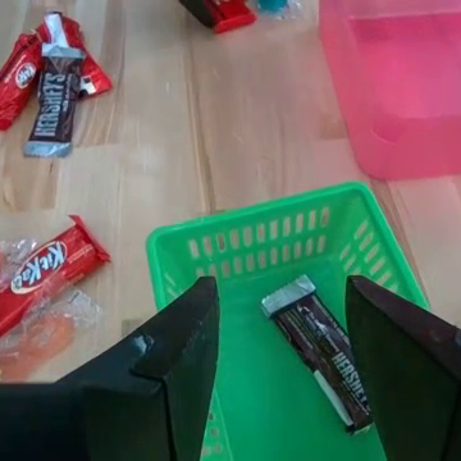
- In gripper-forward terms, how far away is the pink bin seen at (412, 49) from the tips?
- Around 276 millimeters to go.
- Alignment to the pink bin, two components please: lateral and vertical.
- I'd say 120 millimeters to the right and 74 millimeters up.
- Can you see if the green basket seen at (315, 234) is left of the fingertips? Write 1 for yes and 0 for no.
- 0
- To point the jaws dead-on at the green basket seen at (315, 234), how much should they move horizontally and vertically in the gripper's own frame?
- In the end effector's frame, pointing the fingers straight at the green basket seen at (315, 234) calls for a shift of 24 millimeters to the right and 28 millimeters down.
